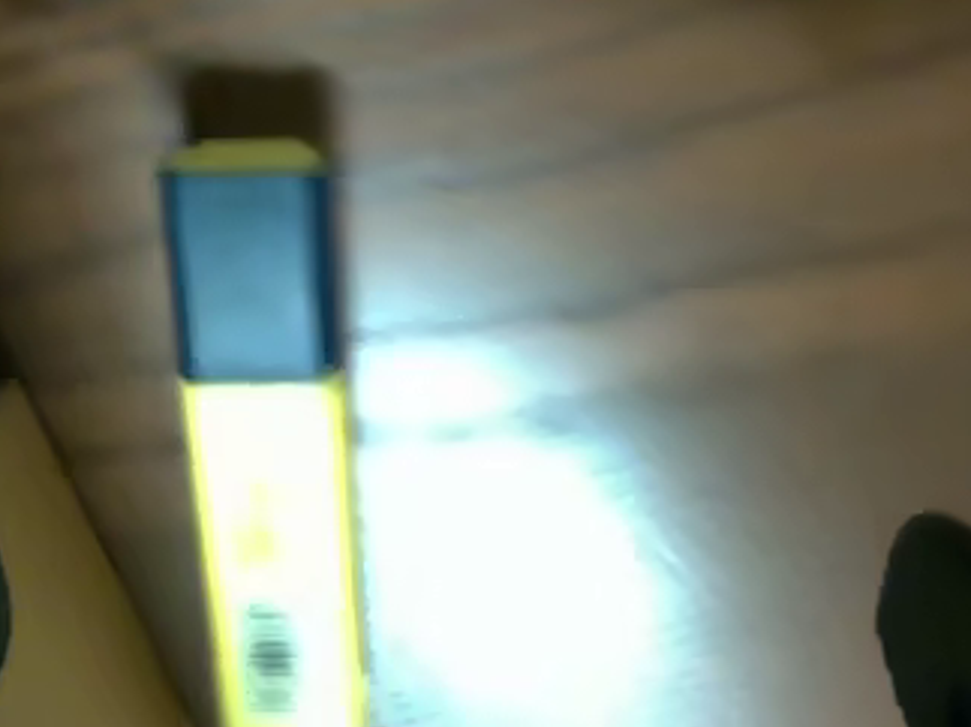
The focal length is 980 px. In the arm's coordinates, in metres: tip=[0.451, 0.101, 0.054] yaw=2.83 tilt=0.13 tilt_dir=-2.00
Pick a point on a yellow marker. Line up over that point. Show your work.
Yellow marker: at (245, 187)
Spot straight below the gripper: (428, 326)
Error right in the image ≈ -0.025 m
Error up in the image ≈ 0.028 m
Image right, in the arm's axes = (cos(yaw), sin(yaw)) = (cos(2.83), sin(2.83)) = (-0.952, 0.307)
Image up, in the arm's axes = (-sin(yaw), cos(yaw)) = (-0.307, -0.952)
Move = error right × image right + error up × image up = -0.025 × (-0.952, 0.307) + 0.028 × (-0.307, -0.952) = (0.015, -0.034) m
Target = tip + move = (0.451, 0.101) + (0.015, -0.034) = (0.466, 0.067) m
Length of the move = √(0.015² + (-0.034)²) = 0.037 m
Lined up to begin with (within 0.02 m)? 0.037 ≥ 0.02, so no
